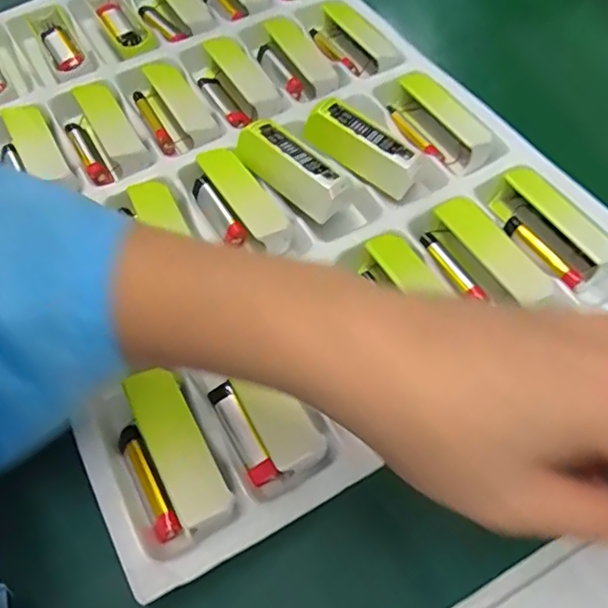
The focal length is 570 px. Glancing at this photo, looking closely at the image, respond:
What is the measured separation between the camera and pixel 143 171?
1.186 ft

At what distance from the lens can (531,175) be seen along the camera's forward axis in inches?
13.79

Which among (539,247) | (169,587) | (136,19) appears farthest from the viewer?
(136,19)

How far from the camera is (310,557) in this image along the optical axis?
262 mm

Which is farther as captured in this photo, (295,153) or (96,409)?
(295,153)

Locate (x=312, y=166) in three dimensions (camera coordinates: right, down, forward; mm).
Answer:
(5, -83, 341)

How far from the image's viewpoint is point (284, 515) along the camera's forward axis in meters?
0.248

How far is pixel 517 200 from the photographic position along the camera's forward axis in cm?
35.8

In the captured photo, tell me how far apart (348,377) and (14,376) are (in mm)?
120

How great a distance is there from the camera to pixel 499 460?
0.152 metres

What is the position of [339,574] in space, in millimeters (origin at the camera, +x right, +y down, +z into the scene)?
(16, 123, 259)

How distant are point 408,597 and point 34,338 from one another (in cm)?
19.1

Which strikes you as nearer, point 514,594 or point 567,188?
point 514,594

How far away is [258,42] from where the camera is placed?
43.5cm

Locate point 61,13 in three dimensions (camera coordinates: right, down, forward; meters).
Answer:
(-0.188, -0.225, 0.439)

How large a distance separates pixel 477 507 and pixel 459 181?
23.9 centimetres

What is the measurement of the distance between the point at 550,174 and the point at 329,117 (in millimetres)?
145

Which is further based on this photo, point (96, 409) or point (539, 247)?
point (539, 247)

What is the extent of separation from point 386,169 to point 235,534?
0.744 ft

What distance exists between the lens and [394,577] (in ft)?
0.841

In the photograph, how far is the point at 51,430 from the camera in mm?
235

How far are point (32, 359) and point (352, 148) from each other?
23.5cm

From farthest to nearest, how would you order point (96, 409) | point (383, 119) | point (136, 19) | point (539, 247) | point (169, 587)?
point (136, 19)
point (383, 119)
point (539, 247)
point (96, 409)
point (169, 587)
